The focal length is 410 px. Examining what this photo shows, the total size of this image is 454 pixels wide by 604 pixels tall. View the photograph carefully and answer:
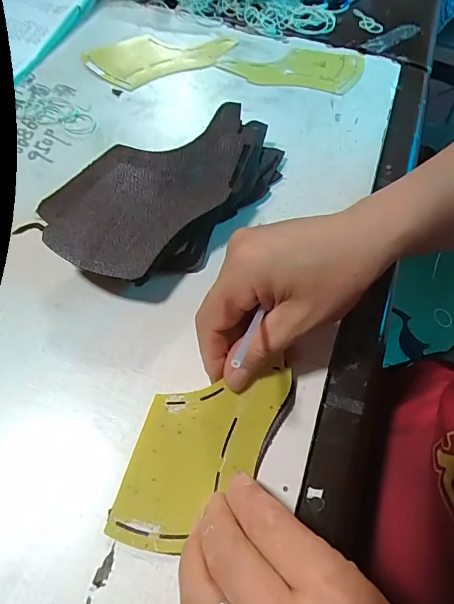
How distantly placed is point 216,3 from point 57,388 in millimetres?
479

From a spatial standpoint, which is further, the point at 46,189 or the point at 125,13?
the point at 125,13

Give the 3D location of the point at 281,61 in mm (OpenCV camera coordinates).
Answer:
(58, -253, 434)

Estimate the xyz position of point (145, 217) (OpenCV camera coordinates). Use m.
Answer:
(-0.056, -0.057, 0.281)

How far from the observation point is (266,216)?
32.8cm

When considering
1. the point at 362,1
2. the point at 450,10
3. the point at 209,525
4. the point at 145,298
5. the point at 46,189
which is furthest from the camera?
the point at 450,10

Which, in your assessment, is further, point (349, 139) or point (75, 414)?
point (349, 139)

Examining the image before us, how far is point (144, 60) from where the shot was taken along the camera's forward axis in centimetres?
43.0

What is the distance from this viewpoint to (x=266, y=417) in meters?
0.246

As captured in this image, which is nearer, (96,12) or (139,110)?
(139,110)

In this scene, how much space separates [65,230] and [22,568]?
0.195m

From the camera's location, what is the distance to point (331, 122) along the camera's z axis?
0.389 meters

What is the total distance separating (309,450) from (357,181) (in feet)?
0.738

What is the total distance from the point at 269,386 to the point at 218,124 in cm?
19.7

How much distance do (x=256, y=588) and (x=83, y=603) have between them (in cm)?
10.4

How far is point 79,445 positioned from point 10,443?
0.041 m

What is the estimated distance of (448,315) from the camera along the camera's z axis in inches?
45.76

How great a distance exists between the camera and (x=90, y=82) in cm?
40.9

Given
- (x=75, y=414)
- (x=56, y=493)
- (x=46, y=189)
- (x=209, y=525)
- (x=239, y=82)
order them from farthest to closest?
(x=239, y=82)
(x=46, y=189)
(x=75, y=414)
(x=56, y=493)
(x=209, y=525)

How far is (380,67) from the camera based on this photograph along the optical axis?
1.431 feet

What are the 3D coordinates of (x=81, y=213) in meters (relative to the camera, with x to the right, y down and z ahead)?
(-0.098, -0.060, 0.279)

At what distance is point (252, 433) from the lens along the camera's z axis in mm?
242

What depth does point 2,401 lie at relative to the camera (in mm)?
257
